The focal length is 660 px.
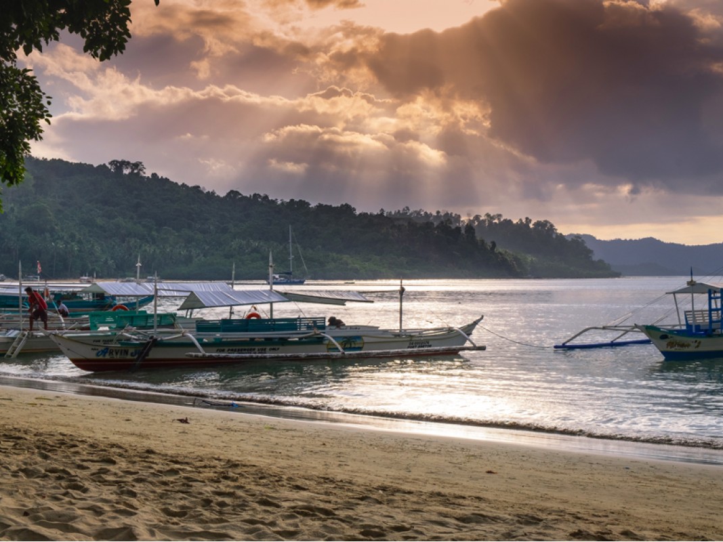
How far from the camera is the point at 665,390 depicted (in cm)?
2461

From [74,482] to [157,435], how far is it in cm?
452

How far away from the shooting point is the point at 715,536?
23.2ft

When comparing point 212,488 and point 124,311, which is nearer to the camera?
point 212,488

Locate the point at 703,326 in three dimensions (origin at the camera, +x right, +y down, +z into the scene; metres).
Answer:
(18.44, 3.02, 35.66)

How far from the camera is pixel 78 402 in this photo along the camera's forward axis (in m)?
16.1

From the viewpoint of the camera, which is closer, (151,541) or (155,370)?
(151,541)

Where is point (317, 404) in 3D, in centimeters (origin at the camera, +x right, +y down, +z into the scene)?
(-133, 403, 1981)

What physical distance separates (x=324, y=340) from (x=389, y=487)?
22158mm

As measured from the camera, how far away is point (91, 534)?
5.49 m

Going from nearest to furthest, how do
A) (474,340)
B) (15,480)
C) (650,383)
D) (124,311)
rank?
(15,480) < (650,383) < (124,311) < (474,340)

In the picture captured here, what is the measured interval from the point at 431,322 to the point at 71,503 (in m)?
58.8

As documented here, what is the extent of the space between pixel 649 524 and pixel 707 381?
74.3 ft

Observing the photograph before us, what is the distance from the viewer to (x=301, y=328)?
30.4 m

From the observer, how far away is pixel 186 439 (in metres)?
11.1

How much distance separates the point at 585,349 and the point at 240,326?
69.3 ft

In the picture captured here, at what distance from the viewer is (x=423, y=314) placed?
2999 inches

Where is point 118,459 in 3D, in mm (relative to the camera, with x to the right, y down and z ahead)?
(-3111, 2405, 8344)

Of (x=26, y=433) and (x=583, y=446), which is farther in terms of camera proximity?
(x=583, y=446)

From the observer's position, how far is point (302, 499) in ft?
23.1

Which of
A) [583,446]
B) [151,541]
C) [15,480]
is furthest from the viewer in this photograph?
[583,446]

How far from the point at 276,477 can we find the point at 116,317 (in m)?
26.6

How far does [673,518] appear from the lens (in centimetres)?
784
